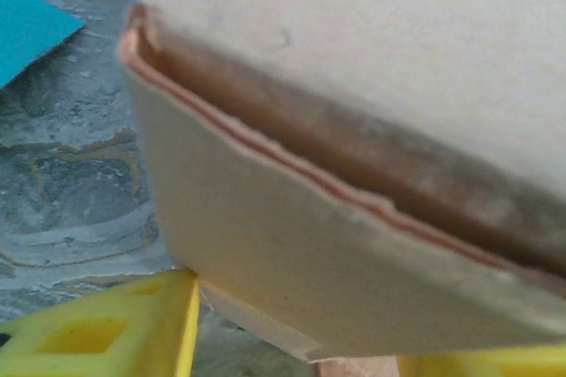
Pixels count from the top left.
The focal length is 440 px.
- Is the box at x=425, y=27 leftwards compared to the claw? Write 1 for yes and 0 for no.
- 0
